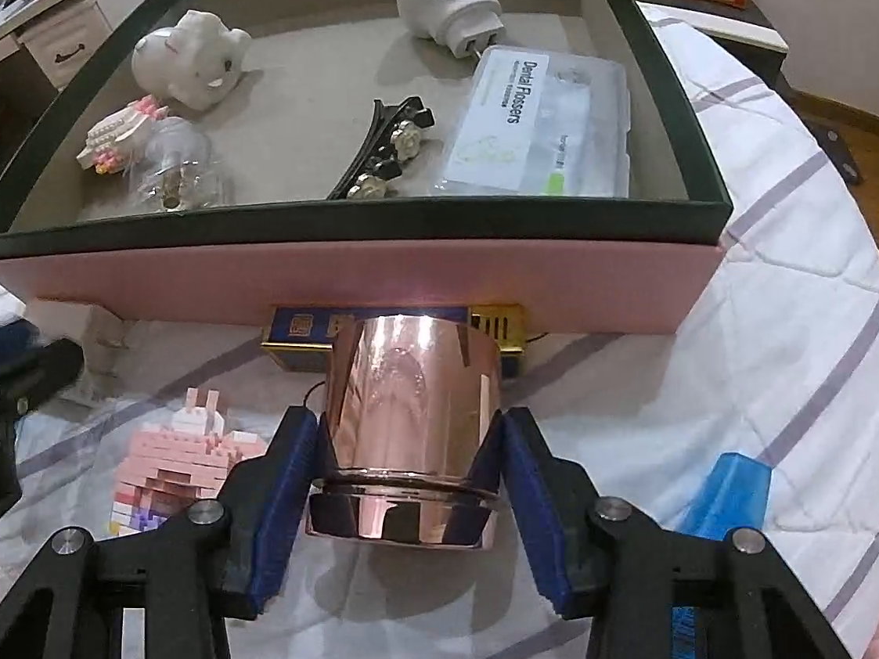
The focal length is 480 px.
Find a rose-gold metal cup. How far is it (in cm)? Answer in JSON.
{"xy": [412, 472], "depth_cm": 9.4}
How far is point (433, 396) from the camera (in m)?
0.102
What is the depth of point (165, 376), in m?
0.162
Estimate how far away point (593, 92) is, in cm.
15.1
